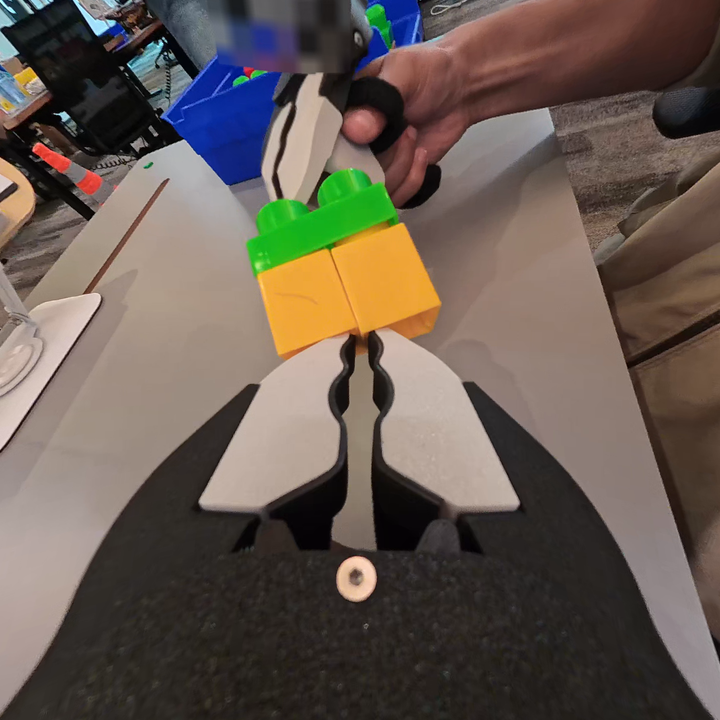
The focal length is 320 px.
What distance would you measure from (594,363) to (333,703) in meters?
0.200

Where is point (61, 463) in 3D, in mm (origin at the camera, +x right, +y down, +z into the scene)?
(-269, 92, 296)

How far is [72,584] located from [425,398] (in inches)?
11.65

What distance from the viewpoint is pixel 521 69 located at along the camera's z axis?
0.226 meters

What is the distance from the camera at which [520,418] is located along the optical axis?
181 mm

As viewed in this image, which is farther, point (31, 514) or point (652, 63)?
point (31, 514)

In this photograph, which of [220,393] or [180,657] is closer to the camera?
[180,657]

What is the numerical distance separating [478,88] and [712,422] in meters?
0.263

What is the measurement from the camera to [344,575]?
0.168 ft

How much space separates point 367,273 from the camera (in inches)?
4.92

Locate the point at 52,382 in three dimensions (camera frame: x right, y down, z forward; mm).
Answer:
(-348, 25, 370)

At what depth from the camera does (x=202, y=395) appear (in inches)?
10.90

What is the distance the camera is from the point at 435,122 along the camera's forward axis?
23.6 centimetres

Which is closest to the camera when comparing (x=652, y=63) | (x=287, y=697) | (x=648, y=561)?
(x=287, y=697)

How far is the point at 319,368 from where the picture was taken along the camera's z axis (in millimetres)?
101

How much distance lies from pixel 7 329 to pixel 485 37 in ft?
2.268

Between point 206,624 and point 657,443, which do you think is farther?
point 657,443

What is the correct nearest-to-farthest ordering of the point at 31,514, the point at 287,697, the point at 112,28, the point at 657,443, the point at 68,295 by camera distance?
the point at 287,697
the point at 657,443
the point at 31,514
the point at 68,295
the point at 112,28

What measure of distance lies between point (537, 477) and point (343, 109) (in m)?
0.184

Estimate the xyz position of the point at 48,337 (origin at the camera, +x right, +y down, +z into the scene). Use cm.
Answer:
(-40.1, -3.0, 42.0)

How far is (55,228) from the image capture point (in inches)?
121.86

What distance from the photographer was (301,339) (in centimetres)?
12.2

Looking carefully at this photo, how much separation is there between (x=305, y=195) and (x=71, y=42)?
3034 millimetres
